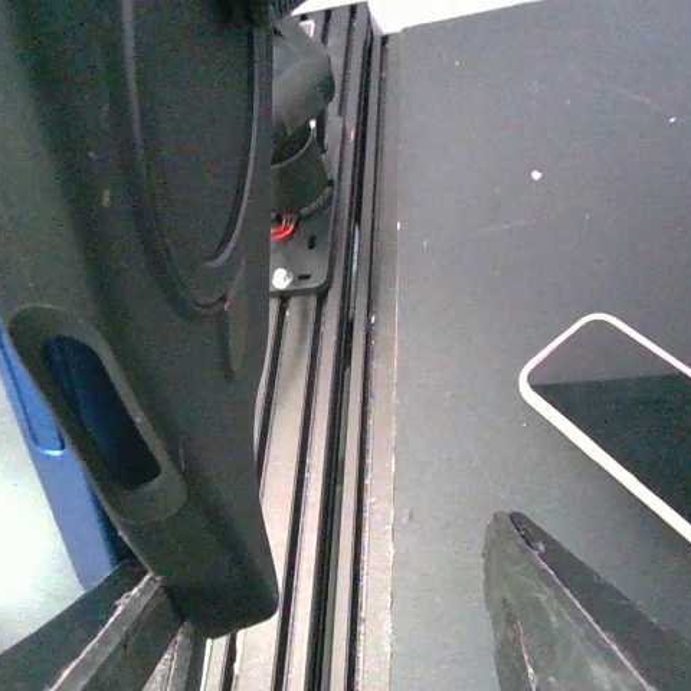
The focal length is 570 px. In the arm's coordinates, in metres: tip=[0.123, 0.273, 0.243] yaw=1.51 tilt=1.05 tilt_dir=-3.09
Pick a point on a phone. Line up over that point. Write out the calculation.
Phone: pixel (687, 445)
Going straight down, the gripper lands at: (443, 659)
Error right in the image ≈ 0.140 m
Error up in the image ≈ 0.098 m
Image right, in the arm's axes = (cos(yaw), sin(yaw)) = (cos(1.51), sin(1.51)) = (0.061, 0.998)
Image up, in the arm's axes = (-sin(yaw), cos(yaw)) = (-0.998, 0.061)
Move = error right · image right + error up · image up = 0.140 · (0.061, 0.998) + 0.098 · (-0.998, 0.061) = (-0.089, 0.146) m
Target = tip + move = (0.123, 0.273) + (-0.089, 0.146) = (0.034, 0.419) m
Length of the move = √((-0.089)² + 0.146²) = 0.171 m
Lined up to begin with (within 0.02 m)? 0.171 ≥ 0.02, so no
